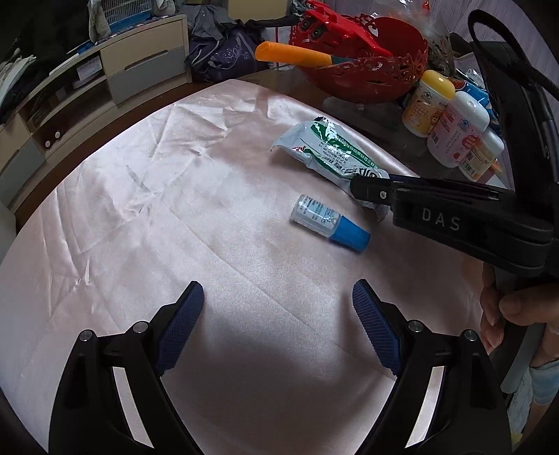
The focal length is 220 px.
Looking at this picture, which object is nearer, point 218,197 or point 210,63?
point 218,197

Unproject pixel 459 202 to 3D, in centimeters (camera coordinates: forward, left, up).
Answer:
(6.2, -7.1, 0.9)

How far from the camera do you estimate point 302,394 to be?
9.8 cm

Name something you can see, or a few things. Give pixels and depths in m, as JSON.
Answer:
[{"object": "orange handle", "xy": [293, 55], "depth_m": 0.171}, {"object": "red basket", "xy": [363, 67], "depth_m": 0.179}, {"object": "blue cap", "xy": [350, 234], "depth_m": 0.141}]

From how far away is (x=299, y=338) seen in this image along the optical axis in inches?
4.56

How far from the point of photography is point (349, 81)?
0.21 meters

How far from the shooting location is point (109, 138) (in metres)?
0.75

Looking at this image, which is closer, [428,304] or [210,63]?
[428,304]

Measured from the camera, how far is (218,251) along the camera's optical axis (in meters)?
0.14

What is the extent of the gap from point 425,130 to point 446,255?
0.617ft

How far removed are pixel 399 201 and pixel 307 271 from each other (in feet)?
0.24

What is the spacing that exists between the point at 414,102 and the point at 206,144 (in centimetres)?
27.6

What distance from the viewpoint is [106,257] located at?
0.404 ft

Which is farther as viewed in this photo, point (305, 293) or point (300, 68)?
point (300, 68)

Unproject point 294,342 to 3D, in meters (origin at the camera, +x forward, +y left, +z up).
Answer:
(0.114, -0.009, -0.070)

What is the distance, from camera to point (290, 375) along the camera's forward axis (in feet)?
0.34

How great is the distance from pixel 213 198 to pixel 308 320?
10.9cm

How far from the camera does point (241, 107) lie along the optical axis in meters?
0.21
